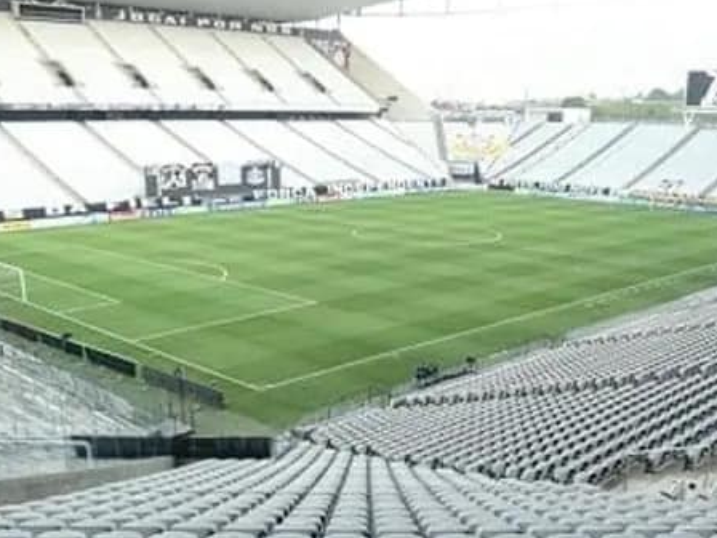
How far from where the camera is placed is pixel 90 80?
66.8 meters

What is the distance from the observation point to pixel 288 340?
2962 cm

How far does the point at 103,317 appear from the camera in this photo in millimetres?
31713

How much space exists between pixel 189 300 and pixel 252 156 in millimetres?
34241

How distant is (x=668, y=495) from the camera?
1277cm

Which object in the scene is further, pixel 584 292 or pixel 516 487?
pixel 584 292

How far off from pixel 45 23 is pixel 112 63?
6055 mm

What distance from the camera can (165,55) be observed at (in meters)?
74.5

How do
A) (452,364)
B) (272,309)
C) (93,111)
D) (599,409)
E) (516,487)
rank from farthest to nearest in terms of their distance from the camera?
(93,111) > (272,309) > (452,364) > (599,409) > (516,487)

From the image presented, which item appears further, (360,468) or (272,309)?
(272,309)

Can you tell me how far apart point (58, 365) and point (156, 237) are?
26.3 meters

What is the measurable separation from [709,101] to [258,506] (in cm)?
6965

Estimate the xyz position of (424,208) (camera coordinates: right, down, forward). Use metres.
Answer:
(4.37, -3.75, 59.92)

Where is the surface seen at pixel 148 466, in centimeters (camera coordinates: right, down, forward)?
(-425, 401, 1810)

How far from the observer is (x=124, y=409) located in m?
19.7

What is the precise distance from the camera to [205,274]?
3865cm

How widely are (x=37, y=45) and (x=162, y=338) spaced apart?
45.2 meters

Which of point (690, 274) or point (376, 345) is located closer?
point (376, 345)

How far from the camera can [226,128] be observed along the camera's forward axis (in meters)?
70.7

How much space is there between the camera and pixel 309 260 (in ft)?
138

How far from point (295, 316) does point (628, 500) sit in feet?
72.0

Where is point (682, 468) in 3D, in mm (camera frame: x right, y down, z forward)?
(5251, 3224, 14236)

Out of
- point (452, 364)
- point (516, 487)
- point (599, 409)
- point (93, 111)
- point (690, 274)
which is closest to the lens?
point (516, 487)
